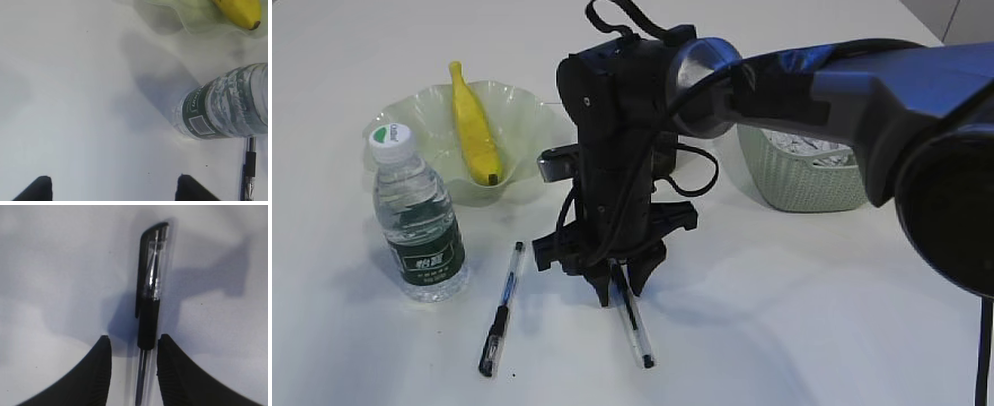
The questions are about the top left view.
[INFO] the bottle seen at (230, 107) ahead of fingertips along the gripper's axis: 4 in
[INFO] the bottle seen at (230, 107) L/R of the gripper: Right
